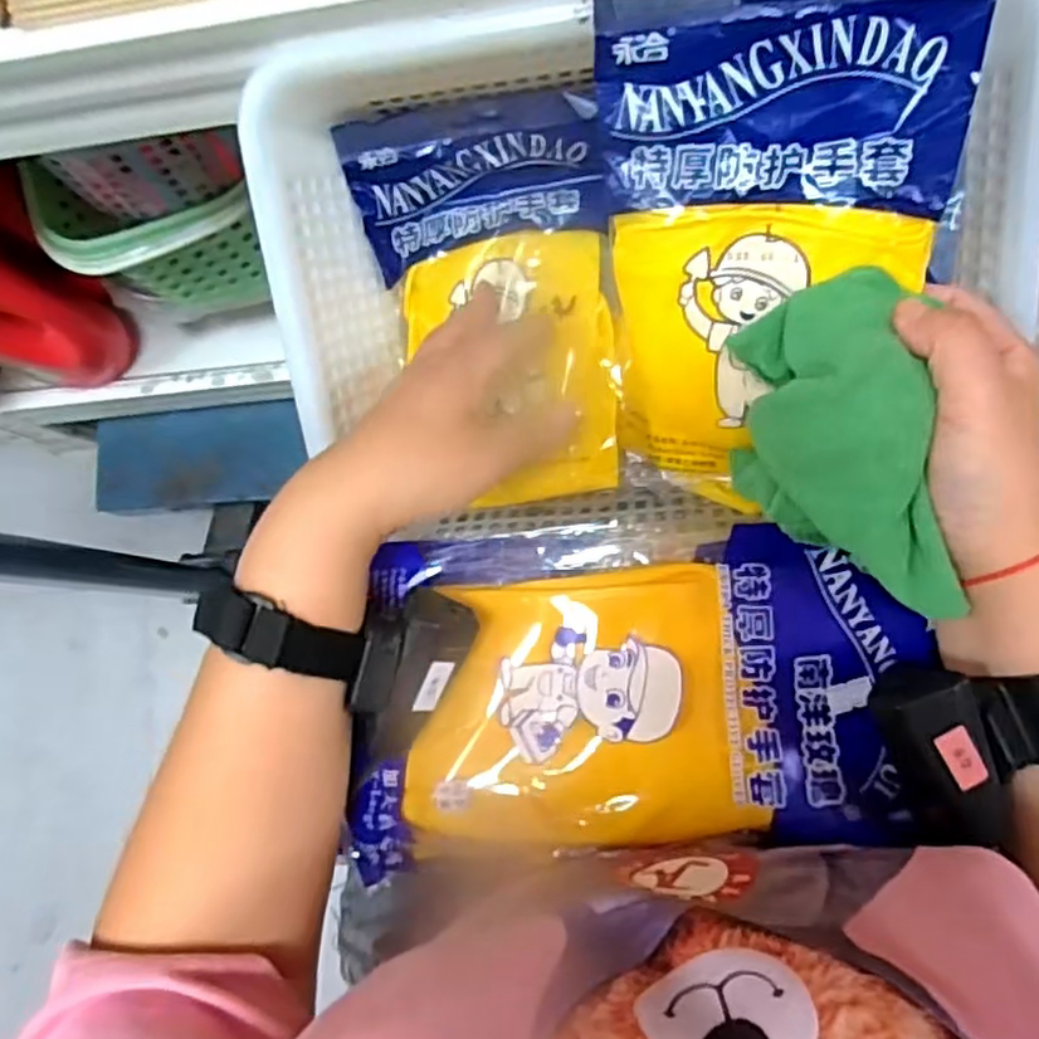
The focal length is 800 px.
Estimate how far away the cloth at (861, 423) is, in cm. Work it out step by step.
Edges: (875, 268), (931, 621)
Actual size ~ 14.1 cm
Size in pixels = sqrt((931 - 875)**2 + (621 - 268)**2) = 357 px
Depth = focal length * actual size / size in pixels = 800 * 14.1 / 357 = 31.6 cm
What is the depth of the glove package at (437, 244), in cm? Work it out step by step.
Edges: (463, 99), (528, 503)
Actual size ~ 21.5 cm
Size in pixels = sqrt((528 - 463)**2 + (503 - 99)**2) = 409 px
Depth = focal length * actual size / size in pixels = 800 * 21.5 / 409 = 42.1 cm
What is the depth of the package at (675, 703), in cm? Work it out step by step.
Edges: (396, 680), (935, 654)
Actual size ~ 25.0 cm
Size in pixels = sqrt((935 - 396)**2 + (680 - 654)**2) = 540 px
Depth = focal length * actual size / size in pixels = 800 * 25.0 / 540 = 37.0 cm
